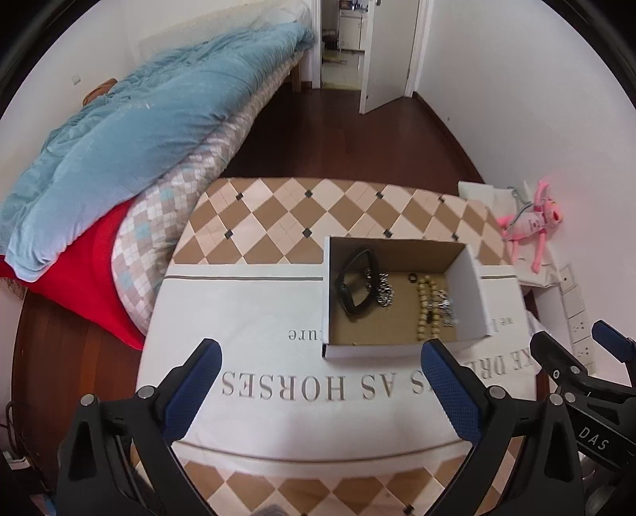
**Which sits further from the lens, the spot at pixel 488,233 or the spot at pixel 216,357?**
the spot at pixel 488,233

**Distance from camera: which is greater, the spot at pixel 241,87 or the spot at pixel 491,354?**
the spot at pixel 241,87

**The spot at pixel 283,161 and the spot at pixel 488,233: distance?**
106.2 cm

